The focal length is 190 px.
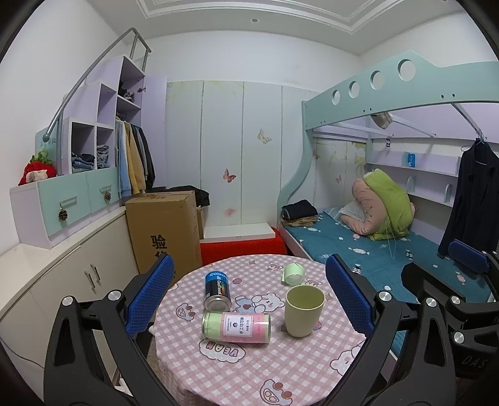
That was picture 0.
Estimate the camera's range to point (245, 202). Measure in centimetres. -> ~193.6 centimetres
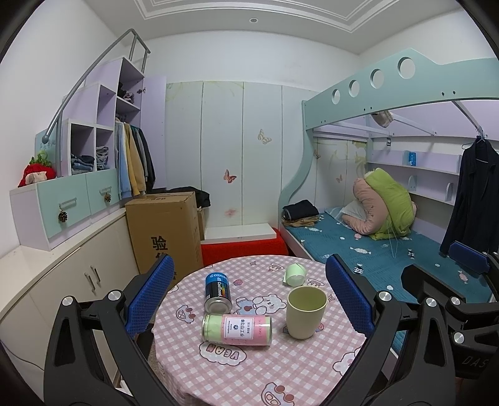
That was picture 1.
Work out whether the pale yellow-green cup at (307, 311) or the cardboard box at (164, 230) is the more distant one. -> the cardboard box
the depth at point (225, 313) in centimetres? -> ~39.3 centimetres
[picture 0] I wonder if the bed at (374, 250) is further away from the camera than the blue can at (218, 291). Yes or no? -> yes
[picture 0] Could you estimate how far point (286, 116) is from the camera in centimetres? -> ~180.6 centimetres
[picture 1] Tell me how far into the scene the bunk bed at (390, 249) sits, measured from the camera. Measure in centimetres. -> ~113.8 centimetres
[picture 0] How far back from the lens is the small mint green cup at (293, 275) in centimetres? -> ~50.6 centimetres
